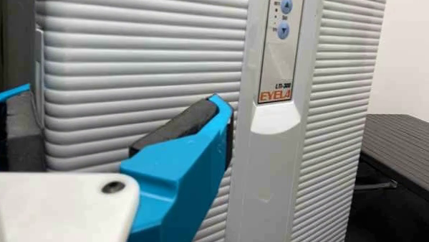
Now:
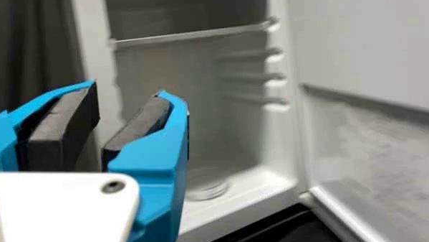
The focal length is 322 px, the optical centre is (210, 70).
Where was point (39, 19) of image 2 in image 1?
out of view
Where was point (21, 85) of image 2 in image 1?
out of view
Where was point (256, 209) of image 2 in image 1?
out of view
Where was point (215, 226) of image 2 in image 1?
out of view
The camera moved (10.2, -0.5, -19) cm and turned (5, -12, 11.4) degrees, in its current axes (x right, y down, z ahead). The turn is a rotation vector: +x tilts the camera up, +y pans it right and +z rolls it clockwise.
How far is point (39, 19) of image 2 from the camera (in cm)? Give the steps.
In image 1: out of view, so can't triangulate
Depth ≈ 61.2 cm
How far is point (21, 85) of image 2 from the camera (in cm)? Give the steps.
In image 1: out of view, so can't triangulate
Depth ≈ 57.9 cm
